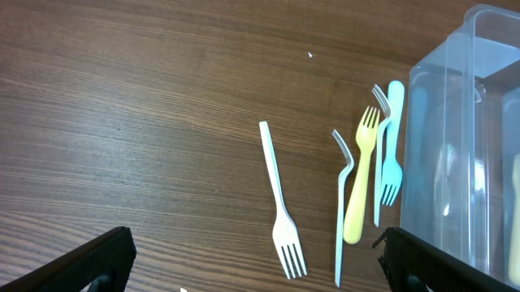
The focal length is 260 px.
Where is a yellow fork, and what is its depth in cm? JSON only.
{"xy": [367, 129], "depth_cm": 31.6}
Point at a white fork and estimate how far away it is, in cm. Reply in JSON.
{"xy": [286, 239], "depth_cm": 27.8}
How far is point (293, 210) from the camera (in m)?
0.289
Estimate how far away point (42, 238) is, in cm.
25.1
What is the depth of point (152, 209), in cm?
27.0
